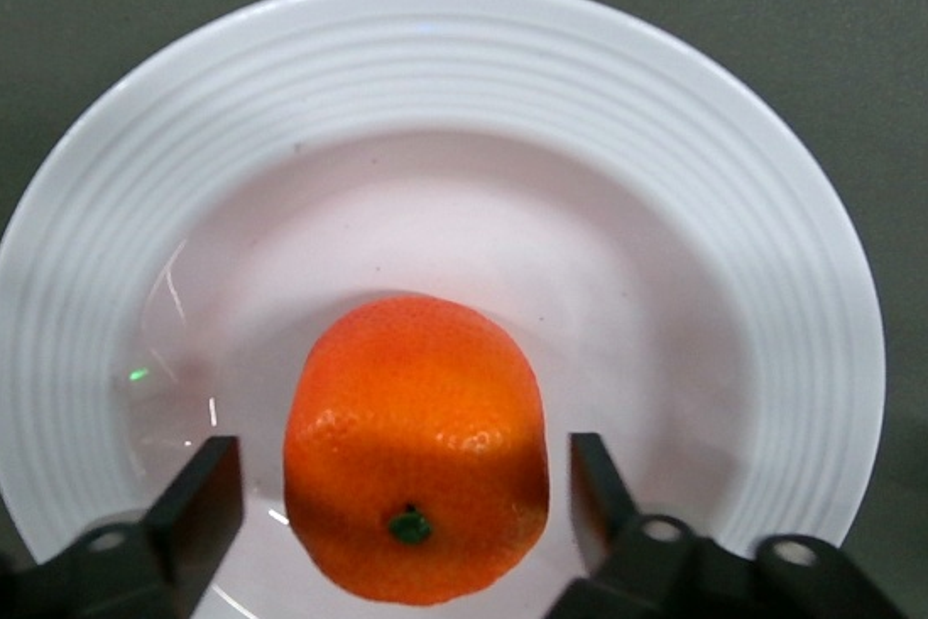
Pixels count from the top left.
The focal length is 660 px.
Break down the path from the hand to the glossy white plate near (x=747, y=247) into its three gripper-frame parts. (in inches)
3.1 to the right, 2.4 up, 0.3 back
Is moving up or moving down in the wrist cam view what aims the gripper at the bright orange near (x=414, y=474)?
up
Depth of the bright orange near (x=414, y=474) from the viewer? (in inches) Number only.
5.2
